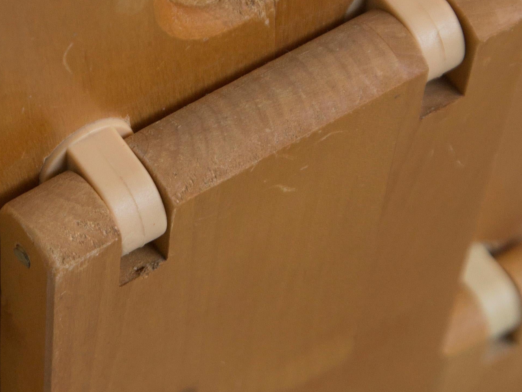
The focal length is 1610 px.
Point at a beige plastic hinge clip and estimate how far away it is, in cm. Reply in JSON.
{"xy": [113, 178], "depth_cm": 39.0}
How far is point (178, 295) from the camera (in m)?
0.422
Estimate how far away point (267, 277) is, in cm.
44.6
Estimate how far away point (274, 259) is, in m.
0.442
